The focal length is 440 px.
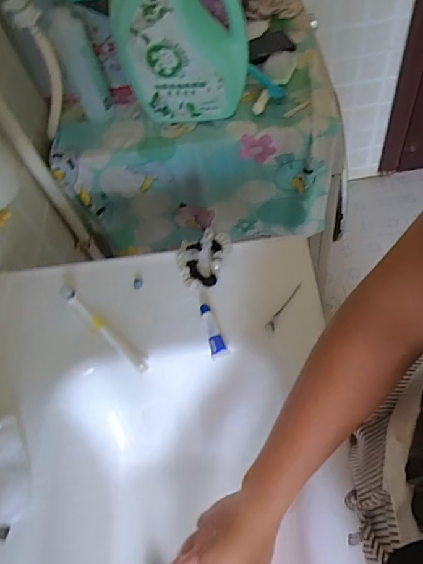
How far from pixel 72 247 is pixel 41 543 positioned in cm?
62.0

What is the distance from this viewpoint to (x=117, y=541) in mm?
578

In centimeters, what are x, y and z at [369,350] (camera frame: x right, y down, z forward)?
(12.8, 5.5, 35.6)

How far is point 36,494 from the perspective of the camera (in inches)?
21.29

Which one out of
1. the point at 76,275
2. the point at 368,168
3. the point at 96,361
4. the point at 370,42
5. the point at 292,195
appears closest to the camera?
the point at 96,361

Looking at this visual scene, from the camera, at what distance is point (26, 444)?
1.827 feet

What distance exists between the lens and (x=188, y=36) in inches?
27.65

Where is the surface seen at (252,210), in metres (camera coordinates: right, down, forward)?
(0.094, -0.164, 0.992)

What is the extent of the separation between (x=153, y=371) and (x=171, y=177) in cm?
42.3

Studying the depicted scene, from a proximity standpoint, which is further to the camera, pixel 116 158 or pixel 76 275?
pixel 116 158

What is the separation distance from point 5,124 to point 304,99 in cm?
53.4

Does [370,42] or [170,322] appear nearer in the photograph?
[170,322]

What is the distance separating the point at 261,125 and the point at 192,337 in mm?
447

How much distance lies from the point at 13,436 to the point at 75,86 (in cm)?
64.9

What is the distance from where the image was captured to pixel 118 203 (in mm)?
939

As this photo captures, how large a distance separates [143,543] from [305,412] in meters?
0.338

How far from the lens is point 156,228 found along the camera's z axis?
100.7 cm

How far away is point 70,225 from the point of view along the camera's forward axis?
96.9 centimetres

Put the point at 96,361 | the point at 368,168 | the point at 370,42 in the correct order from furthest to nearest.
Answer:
the point at 368,168 → the point at 370,42 → the point at 96,361

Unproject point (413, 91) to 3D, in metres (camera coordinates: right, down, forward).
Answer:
(0.691, -0.650, 1.435)

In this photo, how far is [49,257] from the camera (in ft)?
2.962

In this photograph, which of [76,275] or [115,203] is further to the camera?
[115,203]

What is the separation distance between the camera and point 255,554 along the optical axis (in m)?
0.434
